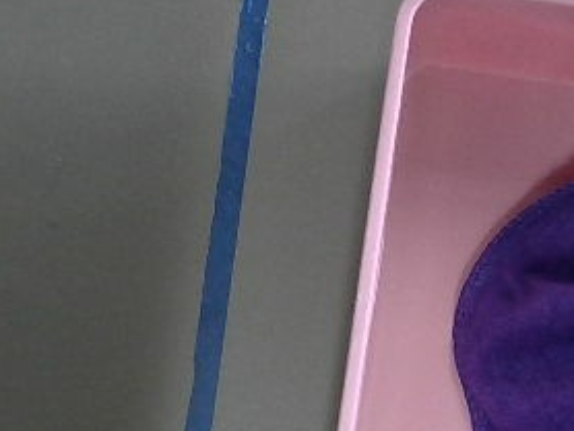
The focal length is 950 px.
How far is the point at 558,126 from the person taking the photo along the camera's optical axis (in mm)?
348

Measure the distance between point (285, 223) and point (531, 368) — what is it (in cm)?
10.2

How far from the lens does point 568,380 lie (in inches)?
12.90

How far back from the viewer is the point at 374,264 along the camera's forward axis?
25.4cm

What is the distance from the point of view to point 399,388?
1.160ft

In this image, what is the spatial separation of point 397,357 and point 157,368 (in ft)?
0.291

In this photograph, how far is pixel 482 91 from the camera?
1.142 ft

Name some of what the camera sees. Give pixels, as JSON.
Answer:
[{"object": "pink bin", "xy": [378, 287]}]

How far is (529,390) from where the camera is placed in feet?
1.080

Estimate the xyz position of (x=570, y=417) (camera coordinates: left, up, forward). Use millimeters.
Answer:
(-96, -68, 323)

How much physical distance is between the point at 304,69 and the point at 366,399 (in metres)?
0.124

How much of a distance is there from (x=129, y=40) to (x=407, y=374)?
0.161 meters

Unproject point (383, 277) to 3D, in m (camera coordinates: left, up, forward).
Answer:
(-0.035, -0.023, 0.353)

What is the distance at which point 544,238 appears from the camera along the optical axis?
34.3 cm

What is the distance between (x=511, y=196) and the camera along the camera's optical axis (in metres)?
0.350
